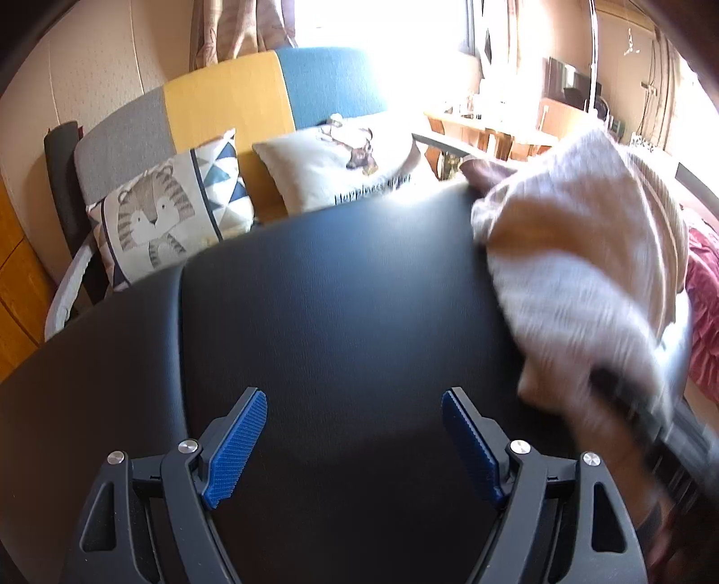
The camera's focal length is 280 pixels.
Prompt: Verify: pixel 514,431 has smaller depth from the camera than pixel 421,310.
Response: yes

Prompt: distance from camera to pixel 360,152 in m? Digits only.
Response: 0.716

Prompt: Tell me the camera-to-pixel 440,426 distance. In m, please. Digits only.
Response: 0.195

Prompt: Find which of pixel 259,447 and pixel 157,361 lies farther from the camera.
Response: pixel 157,361

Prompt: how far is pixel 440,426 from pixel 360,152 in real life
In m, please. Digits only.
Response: 0.764

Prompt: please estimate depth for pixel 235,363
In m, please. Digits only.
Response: 0.244

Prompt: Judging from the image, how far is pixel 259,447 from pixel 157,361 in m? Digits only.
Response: 0.164

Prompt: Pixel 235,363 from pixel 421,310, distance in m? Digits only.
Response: 0.188

